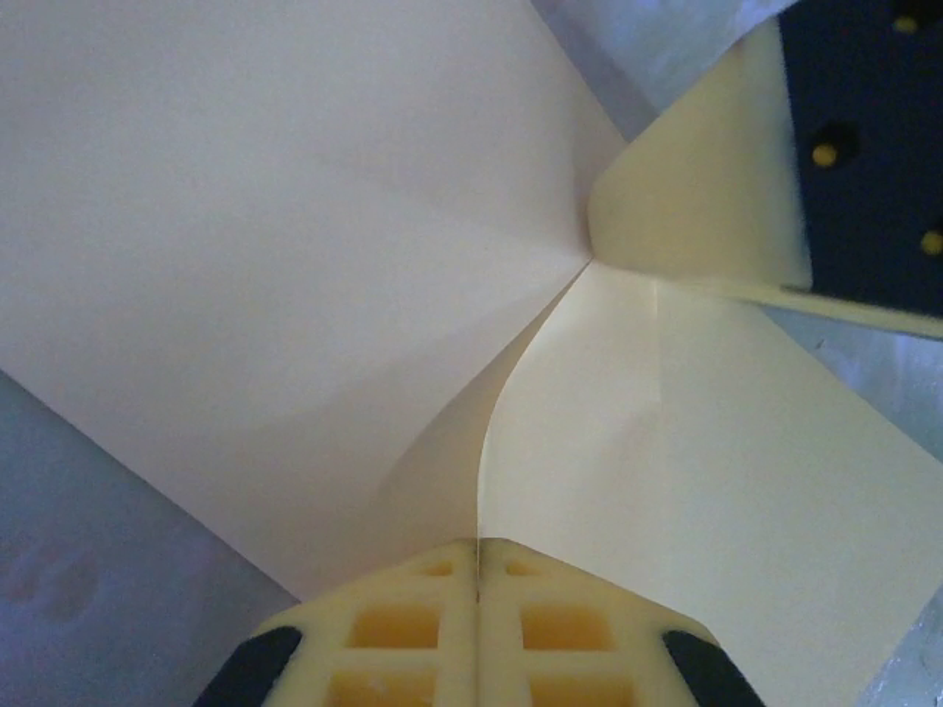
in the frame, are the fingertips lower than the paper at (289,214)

Yes.

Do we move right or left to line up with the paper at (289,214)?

Left.

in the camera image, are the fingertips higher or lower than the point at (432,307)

Lower.

